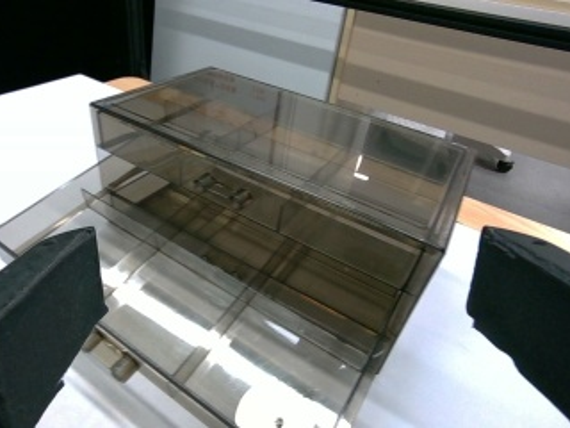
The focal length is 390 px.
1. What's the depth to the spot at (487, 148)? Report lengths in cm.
About 188.5 cm
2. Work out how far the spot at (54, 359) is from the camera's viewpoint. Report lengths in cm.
About 6.8 cm
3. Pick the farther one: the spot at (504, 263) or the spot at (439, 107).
The spot at (439, 107)
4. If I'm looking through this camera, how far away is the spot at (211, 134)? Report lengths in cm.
About 24.0 cm
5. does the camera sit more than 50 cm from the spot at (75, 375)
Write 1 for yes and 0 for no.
0
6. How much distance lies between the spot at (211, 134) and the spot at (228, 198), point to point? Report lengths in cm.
About 5.0 cm
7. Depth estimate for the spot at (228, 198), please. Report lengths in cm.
About 21.6 cm
